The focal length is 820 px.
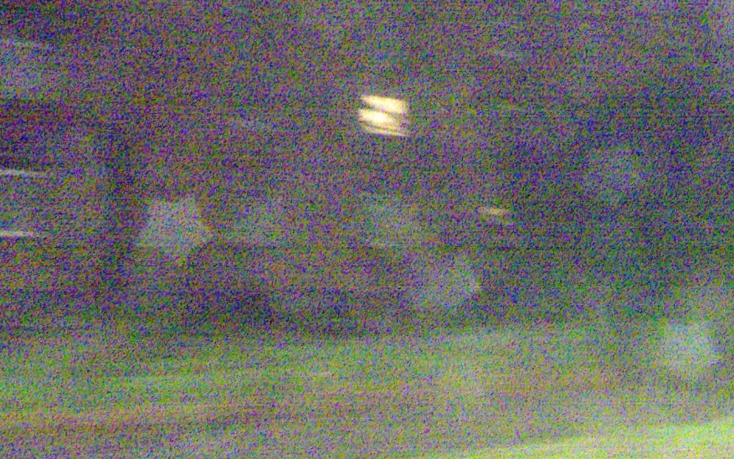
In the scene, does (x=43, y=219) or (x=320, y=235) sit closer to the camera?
(x=43, y=219)

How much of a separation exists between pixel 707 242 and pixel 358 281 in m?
11.6

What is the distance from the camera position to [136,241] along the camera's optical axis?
68.6ft

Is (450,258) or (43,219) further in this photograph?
(450,258)

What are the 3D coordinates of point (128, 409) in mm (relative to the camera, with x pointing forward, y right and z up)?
(8127, -2120, -1594)

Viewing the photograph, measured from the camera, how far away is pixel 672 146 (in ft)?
43.9

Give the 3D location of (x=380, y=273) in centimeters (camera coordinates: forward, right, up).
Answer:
(2280, 45, -116)

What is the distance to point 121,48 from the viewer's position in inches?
827

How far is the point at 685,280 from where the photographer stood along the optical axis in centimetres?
1310

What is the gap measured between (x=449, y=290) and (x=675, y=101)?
411 inches

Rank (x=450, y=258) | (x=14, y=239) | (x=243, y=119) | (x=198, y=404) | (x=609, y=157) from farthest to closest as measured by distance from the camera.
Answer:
(x=450, y=258) → (x=243, y=119) → (x=14, y=239) → (x=609, y=157) → (x=198, y=404)

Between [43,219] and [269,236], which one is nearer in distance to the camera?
[43,219]

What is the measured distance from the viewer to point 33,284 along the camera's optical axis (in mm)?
20261

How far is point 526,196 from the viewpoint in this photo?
16.8 m

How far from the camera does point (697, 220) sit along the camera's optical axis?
500 inches

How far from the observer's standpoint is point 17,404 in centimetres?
802

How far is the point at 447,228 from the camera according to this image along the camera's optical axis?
23.5 metres

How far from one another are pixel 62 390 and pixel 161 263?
13081mm

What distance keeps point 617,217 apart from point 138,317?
10.6 metres

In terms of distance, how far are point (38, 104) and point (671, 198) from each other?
44.2 ft

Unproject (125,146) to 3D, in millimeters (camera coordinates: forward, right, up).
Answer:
(20917, -5404, 1819)

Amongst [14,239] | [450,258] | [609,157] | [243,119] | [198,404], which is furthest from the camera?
[450,258]

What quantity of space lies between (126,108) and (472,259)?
9.55 meters
